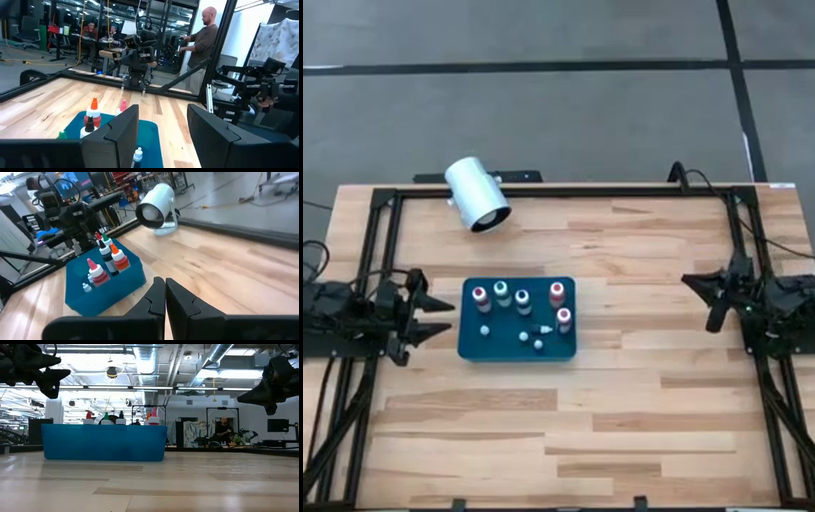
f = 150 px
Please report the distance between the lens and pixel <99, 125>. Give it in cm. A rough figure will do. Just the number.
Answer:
33
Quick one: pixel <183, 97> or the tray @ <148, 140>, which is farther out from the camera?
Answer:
pixel <183, 97>
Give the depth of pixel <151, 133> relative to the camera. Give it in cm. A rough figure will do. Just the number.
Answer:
37
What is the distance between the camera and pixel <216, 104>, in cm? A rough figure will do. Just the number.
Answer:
82
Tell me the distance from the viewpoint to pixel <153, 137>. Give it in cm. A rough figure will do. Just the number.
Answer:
35
